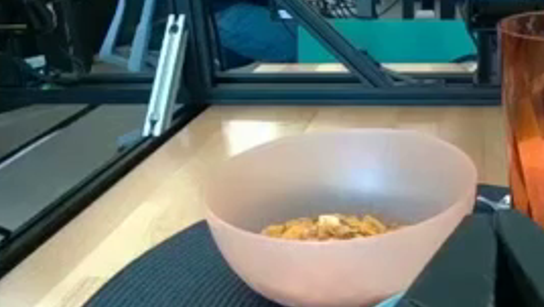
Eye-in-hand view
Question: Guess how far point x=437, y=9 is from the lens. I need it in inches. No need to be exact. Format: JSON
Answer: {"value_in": 83}

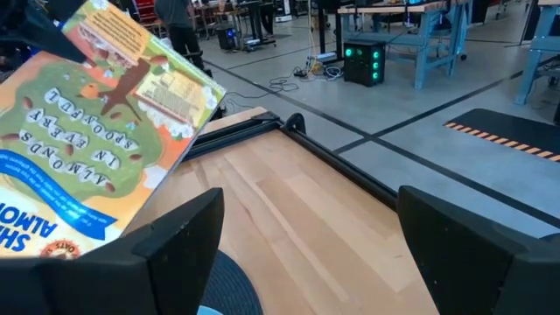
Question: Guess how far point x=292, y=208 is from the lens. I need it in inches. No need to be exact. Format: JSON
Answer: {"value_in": 19}

